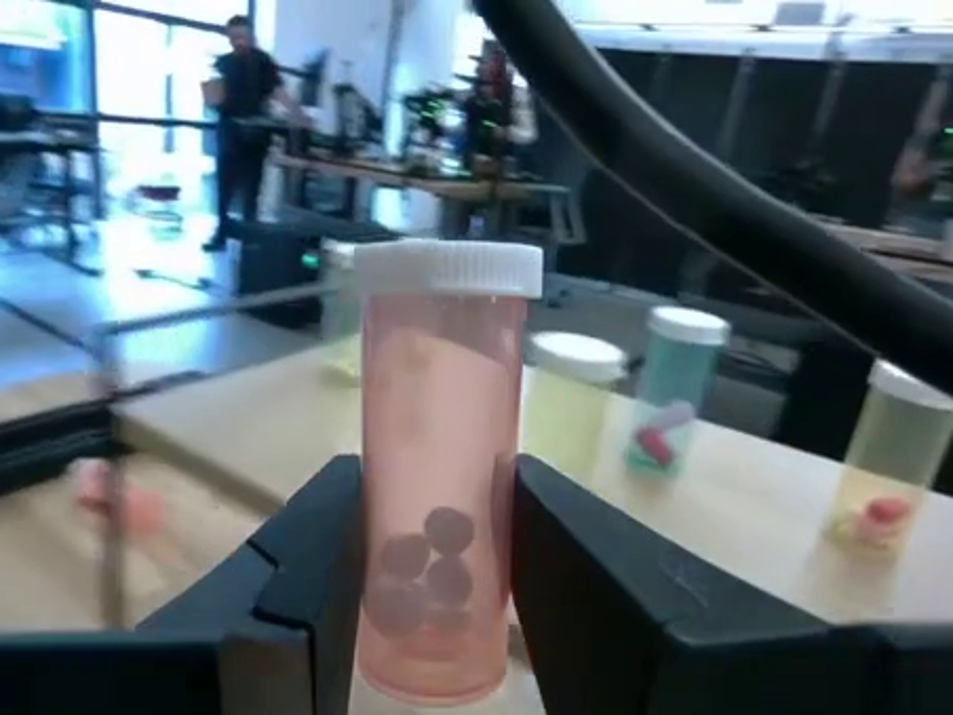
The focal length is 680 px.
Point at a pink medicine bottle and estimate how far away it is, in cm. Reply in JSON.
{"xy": [452, 292], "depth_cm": 8.9}
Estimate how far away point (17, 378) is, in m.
2.500
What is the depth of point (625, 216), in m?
3.920
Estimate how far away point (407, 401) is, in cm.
9.3
